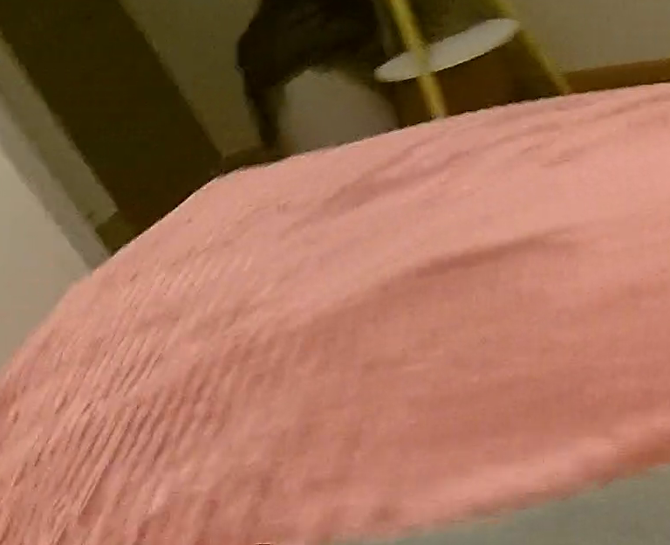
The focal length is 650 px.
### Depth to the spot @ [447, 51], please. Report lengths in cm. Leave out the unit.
154

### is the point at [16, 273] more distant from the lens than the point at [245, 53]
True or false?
false

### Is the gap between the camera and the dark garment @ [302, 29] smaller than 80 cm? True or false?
false

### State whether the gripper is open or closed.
Can't tell; no gripper is visible.

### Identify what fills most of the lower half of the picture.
It is a large pink cloth with wrinkles, like a bed cover.

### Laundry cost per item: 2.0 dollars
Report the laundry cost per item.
2.0 dollars

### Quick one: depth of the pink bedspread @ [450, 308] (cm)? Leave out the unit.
28

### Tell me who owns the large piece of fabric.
Can't tell from the photo.

